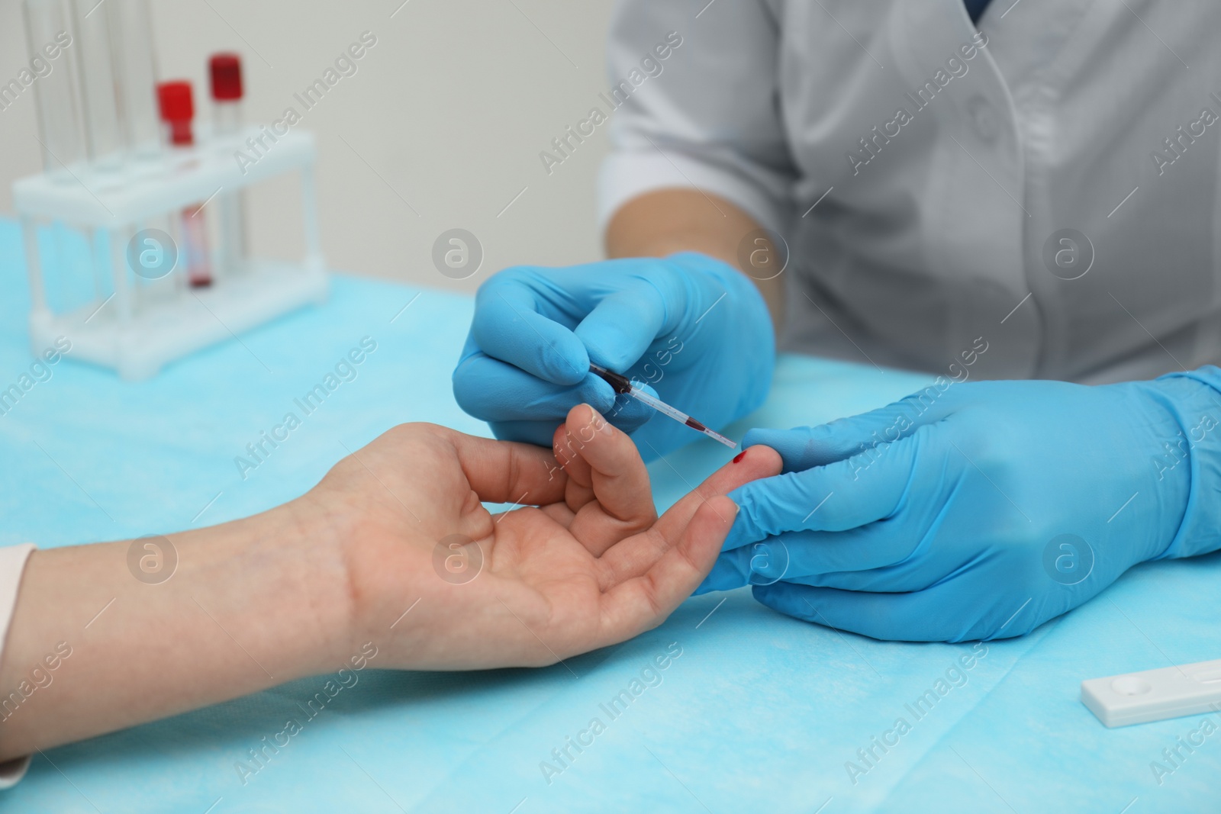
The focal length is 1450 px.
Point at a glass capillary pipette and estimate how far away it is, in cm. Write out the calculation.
Location: (656, 403)
Opposite edges: (590, 366), (736, 448)
Size in pixels = sqrt((736 - 590)^2 + (448 - 366)^2) = 167 px
True size ≈ 5.9 cm
Depth = focal length * true size / size in pixels = 1450 * 5.9 / 167 = 51.2 cm
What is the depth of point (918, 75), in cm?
59.2
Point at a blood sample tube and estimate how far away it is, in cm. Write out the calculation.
Location: (227, 130)
Opposite edges: (225, 54), (232, 271)
Size in pixels = sqrt((232 - 225)^2 + (271 - 54)^2) = 217 px
True size ≈ 10.4 cm
Depth = focal length * true size / size in pixels = 1450 * 10.4 / 217 = 69.5 cm
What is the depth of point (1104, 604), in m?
0.498
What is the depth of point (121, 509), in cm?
54.4
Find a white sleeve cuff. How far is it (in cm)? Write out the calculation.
Location: (677, 173)
Opposite edges: (601, 173), (781, 207)
Size in pixels = sqrt((781 - 601)^2 + (207 - 173)^2) = 183 px
True size ≈ 8.6 cm
Depth = focal length * true size / size in pixels = 1450 * 8.6 / 183 = 68.1 cm
